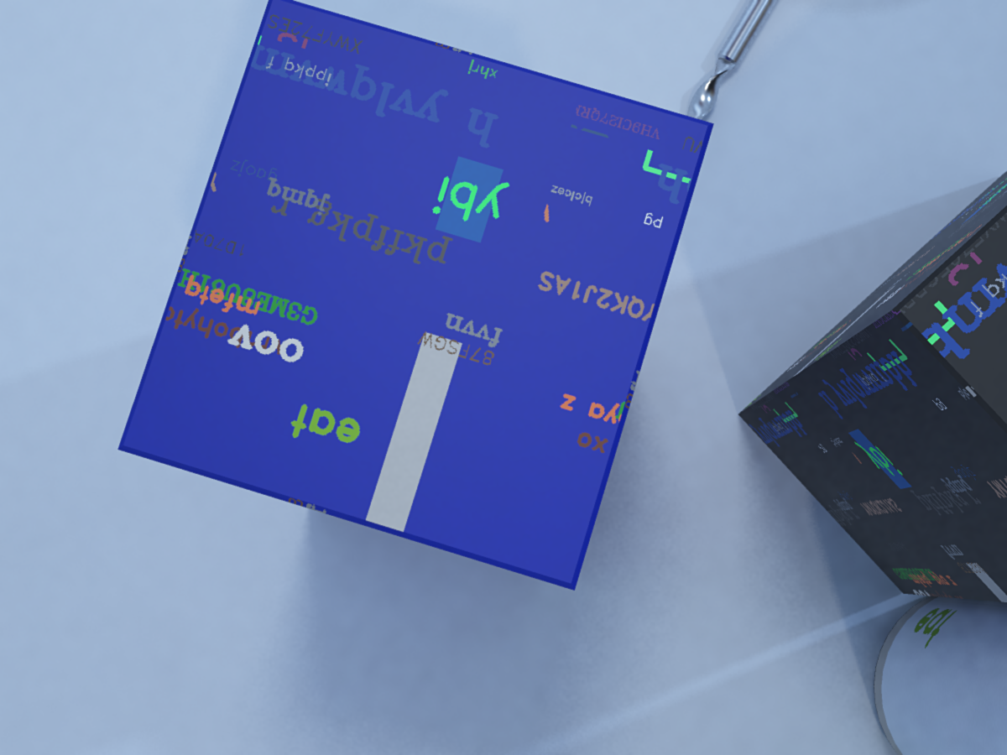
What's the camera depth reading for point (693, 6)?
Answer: 16.7 in
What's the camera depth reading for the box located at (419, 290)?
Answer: 8.5 in
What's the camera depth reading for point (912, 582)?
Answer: 15.1 in
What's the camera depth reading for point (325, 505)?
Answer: 8.4 in
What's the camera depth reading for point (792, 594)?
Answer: 15.9 in
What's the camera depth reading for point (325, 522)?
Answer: 16.1 in
